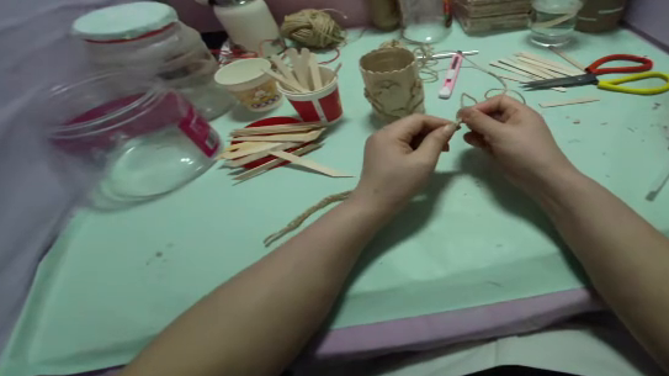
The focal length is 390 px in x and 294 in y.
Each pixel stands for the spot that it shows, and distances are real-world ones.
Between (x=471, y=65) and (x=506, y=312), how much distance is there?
404 millimetres

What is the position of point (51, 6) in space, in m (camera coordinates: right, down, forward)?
(-0.315, -0.270, 0.454)

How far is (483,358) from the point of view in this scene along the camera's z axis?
13.86 inches

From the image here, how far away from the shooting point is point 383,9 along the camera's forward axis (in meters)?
0.60

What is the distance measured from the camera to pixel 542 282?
341 millimetres

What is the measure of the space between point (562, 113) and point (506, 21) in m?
0.28

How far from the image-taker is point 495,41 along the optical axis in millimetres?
547

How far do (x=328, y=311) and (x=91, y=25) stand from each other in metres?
0.44

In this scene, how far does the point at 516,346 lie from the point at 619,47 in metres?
0.53

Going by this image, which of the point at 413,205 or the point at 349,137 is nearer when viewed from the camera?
the point at 413,205

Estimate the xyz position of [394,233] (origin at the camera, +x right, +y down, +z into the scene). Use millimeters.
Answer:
(57, 53, 388)

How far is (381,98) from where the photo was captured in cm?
43.4

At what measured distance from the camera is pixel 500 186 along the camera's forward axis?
39.2 centimetres

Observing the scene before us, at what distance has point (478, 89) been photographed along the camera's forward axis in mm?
480

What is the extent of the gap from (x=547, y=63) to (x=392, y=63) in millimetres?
250

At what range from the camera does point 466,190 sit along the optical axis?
15.71 inches

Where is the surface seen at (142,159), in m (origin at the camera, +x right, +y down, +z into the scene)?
(-0.229, -0.054, 0.548)

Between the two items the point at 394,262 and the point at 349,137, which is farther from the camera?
the point at 349,137

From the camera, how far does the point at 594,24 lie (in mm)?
494

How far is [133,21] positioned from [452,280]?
473 millimetres
